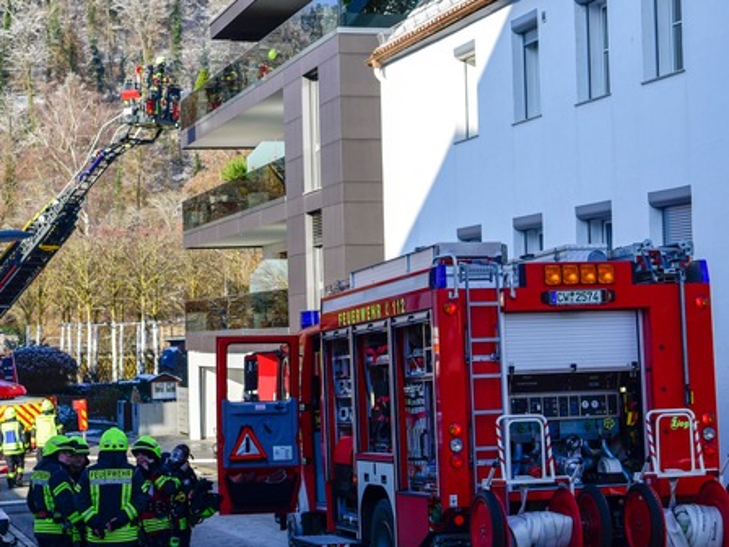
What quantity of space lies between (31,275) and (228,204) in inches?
200

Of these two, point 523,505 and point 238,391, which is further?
point 238,391

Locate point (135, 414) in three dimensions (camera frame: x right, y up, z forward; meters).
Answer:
(-6.22, -3.83, 40.42)

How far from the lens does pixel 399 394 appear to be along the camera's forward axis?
13.1 meters

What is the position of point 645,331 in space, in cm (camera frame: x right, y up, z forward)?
(238, -49, 1283)

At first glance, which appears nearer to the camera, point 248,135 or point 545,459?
point 545,459

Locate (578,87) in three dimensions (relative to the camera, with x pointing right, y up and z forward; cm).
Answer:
(291, 253, 2039)

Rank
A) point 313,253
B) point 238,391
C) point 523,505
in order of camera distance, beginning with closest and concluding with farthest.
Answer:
point 523,505
point 313,253
point 238,391

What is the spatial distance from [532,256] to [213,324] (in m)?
23.4

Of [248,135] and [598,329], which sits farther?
[248,135]

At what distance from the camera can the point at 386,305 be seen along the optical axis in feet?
43.4

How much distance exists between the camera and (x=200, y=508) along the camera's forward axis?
1450 centimetres

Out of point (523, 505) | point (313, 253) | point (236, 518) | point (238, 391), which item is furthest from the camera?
point (238, 391)

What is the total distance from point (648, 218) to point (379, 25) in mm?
10993

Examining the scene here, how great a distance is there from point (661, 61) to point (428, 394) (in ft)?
25.3

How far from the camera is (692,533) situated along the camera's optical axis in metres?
12.0

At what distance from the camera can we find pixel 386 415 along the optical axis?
13.6 metres

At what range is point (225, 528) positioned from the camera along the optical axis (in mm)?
21875

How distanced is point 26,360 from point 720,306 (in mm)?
35592

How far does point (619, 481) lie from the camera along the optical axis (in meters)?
12.5

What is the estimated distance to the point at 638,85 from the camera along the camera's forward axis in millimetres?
18875

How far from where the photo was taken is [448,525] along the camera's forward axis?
12.1 meters

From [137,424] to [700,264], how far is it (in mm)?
29133
